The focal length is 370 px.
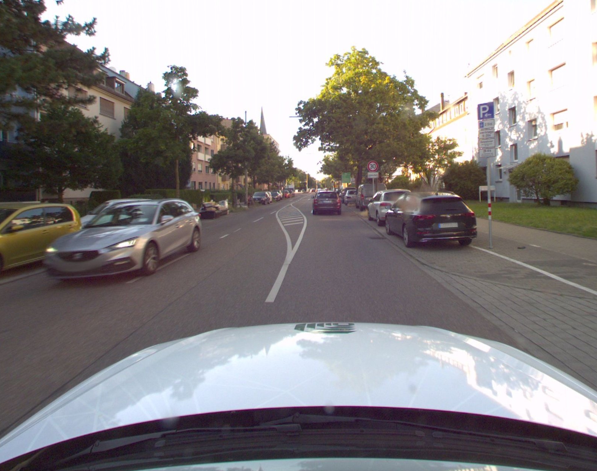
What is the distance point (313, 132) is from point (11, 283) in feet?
79.3

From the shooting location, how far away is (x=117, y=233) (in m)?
7.50

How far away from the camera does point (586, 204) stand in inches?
736

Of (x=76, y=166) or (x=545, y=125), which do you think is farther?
(x=545, y=125)

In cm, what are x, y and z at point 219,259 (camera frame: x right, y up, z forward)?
(-176, -49, 859)

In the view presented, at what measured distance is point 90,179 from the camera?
21456 mm

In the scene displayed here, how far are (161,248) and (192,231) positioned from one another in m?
1.96

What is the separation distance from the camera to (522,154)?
25.0 meters

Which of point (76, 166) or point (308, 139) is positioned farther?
point (308, 139)

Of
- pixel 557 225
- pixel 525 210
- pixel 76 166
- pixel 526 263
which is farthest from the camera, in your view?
pixel 76 166

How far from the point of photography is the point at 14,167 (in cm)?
2140

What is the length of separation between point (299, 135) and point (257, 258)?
22775 mm

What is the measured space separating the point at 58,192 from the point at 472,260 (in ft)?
75.8

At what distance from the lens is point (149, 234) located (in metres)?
7.66

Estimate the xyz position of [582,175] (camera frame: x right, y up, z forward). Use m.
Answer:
(15.37, 3.13, 18.61)

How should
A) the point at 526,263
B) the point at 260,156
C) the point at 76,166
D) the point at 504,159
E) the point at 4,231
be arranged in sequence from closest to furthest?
the point at 526,263 → the point at 4,231 → the point at 76,166 → the point at 504,159 → the point at 260,156

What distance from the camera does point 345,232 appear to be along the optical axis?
13.3 meters

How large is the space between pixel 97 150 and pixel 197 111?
805 centimetres

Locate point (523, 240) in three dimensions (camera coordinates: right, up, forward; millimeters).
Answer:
(6182, -136, 9764)

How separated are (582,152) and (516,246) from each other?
47.9 ft

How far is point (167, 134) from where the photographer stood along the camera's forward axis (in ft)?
54.7

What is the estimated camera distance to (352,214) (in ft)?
70.9

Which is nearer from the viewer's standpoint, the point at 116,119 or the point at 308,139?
the point at 308,139
